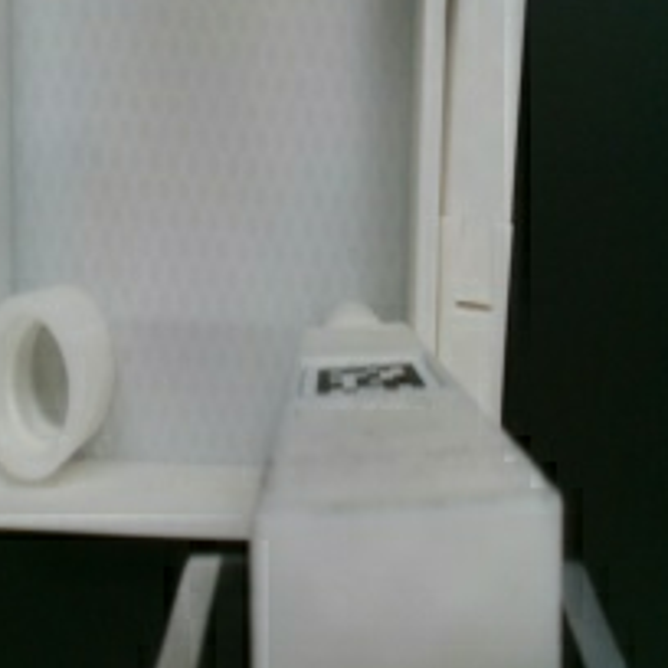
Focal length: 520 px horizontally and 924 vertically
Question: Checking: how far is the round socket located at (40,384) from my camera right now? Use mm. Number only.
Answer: 192

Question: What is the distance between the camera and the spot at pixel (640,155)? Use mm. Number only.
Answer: 182

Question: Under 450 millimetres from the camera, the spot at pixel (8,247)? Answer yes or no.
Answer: Yes

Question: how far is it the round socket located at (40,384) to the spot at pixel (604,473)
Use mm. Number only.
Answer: 208

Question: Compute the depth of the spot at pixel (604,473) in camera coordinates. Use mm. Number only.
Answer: 190

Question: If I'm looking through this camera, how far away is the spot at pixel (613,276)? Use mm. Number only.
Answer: 185

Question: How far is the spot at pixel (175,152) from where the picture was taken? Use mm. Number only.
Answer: 186

